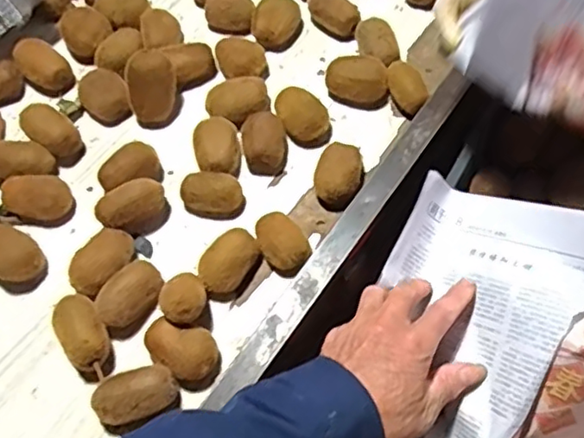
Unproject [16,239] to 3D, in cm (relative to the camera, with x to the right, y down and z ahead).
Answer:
(-28.0, 2.1, 65.7)

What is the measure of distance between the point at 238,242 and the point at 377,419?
0.864 feet

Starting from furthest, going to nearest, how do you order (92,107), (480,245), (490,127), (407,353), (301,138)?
(92,107), (301,138), (490,127), (480,245), (407,353)

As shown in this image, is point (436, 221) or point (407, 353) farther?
point (436, 221)

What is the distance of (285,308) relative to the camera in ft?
1.893

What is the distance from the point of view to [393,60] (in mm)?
728

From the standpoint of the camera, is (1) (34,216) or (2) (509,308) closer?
(2) (509,308)

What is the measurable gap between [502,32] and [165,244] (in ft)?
1.308

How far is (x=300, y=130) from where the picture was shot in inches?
26.95

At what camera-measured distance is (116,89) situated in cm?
74.6

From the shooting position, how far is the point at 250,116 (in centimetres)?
69.4

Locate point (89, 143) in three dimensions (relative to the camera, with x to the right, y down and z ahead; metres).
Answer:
(-0.239, -0.089, 0.755)

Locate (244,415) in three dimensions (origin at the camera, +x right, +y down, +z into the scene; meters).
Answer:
(-0.029, 0.122, 0.387)

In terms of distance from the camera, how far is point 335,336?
464mm

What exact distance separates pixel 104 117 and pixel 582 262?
56.5 centimetres

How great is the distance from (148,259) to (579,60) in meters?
0.454

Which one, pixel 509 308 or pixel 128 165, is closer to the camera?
pixel 509 308

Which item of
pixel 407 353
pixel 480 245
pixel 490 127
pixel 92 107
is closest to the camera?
pixel 407 353

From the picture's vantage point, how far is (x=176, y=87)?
739 mm

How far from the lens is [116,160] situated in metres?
0.680

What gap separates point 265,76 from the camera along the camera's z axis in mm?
765

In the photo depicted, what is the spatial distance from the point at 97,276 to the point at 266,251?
16.8 cm

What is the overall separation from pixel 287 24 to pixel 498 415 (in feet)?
1.769
